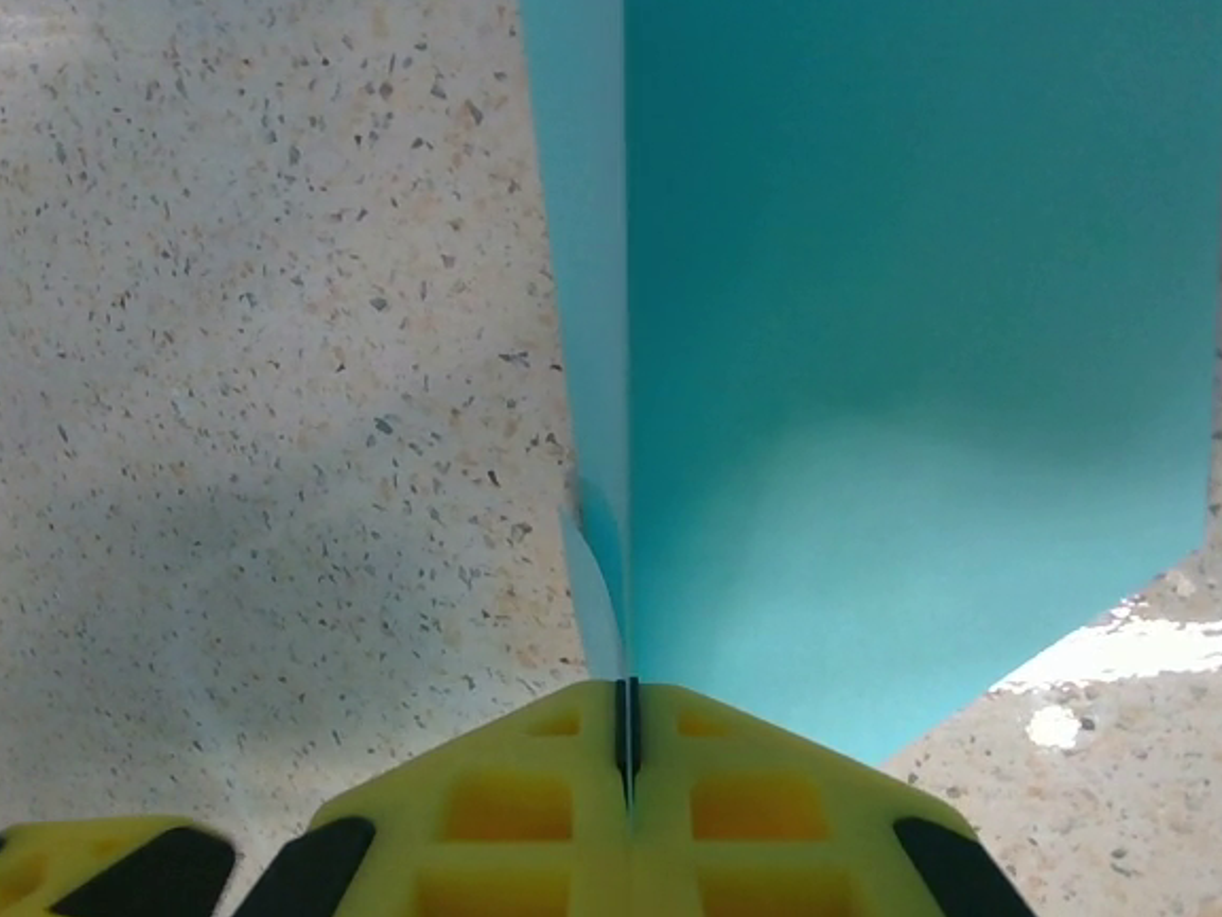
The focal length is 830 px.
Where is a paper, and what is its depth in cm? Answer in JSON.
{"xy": [921, 168], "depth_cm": 10.0}
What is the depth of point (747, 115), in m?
0.11
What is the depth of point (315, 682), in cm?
21.8
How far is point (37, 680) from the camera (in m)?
0.31
